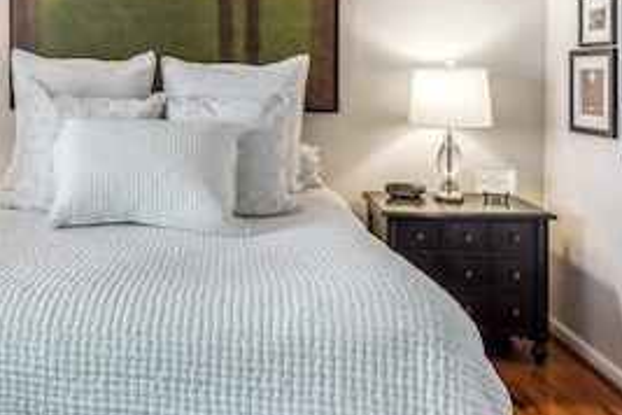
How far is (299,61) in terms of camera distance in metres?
3.05

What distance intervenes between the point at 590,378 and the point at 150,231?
209 centimetres

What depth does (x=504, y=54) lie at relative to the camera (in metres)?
3.68

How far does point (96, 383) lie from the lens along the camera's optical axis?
153 centimetres

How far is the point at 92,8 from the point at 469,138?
203cm

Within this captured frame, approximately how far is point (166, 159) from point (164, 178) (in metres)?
0.07

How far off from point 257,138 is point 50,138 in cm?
80

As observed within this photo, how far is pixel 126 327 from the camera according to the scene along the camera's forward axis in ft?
5.09

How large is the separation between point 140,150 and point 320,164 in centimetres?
146

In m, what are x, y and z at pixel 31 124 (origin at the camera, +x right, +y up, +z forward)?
(-1.11, 0.32, 2.61)

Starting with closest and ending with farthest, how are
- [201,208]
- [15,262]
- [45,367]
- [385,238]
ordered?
[45,367], [15,262], [201,208], [385,238]

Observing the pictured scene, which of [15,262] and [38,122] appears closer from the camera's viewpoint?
[15,262]

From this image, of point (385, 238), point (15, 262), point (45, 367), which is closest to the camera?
point (45, 367)

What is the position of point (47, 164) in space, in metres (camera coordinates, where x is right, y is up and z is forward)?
(-1.00, 0.16, 2.52)

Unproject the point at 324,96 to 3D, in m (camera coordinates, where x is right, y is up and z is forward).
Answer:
(0.06, 0.57, 3.55)

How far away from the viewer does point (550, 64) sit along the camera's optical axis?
3.67m

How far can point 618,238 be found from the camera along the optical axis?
128 inches

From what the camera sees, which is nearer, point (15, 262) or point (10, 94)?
point (15, 262)

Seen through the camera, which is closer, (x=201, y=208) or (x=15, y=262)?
(x=15, y=262)

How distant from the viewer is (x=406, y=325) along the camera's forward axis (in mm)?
1642

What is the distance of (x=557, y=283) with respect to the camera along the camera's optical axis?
3802mm

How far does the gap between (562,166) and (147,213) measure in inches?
87.7

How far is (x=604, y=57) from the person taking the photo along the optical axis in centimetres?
320
